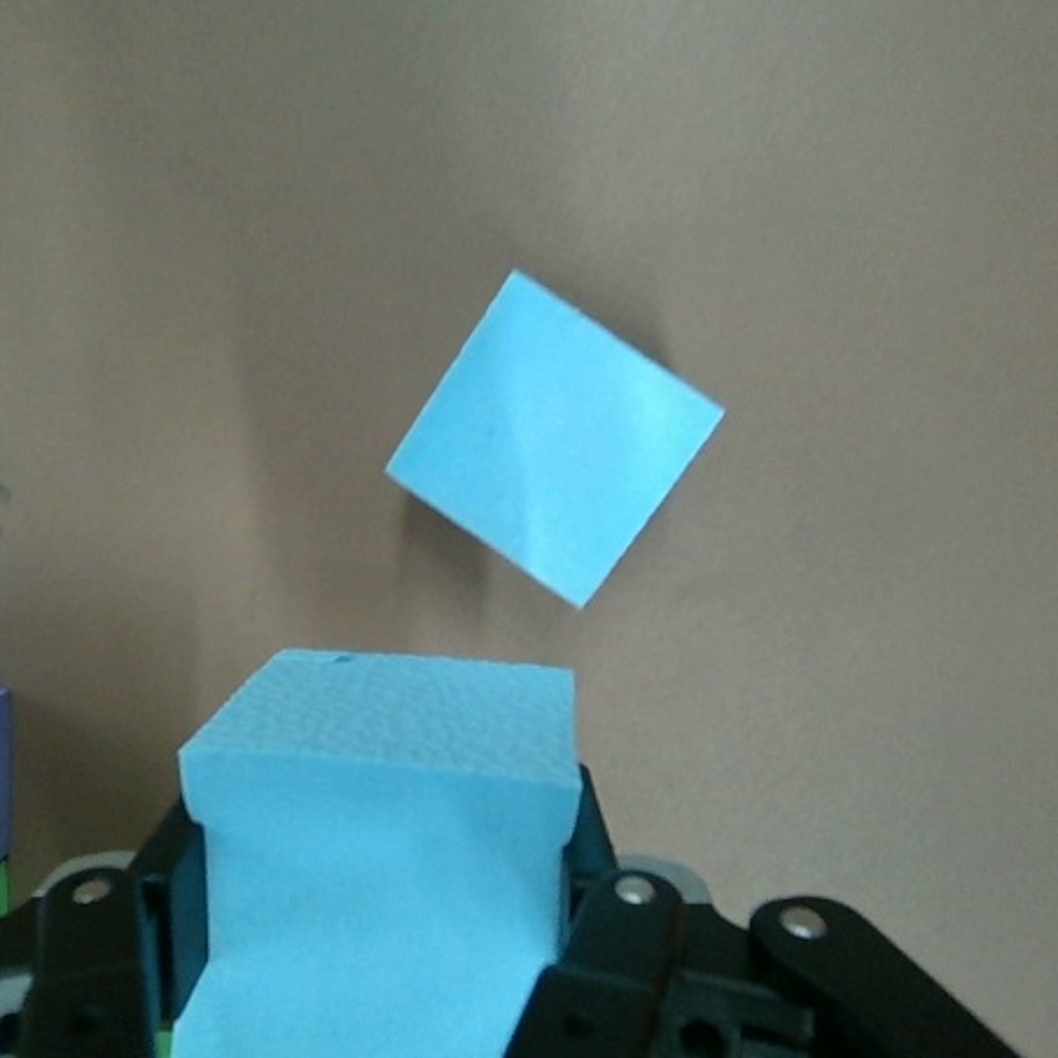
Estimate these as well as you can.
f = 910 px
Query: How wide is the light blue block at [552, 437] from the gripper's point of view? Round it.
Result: 6 cm
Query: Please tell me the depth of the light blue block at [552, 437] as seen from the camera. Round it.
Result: 22 cm
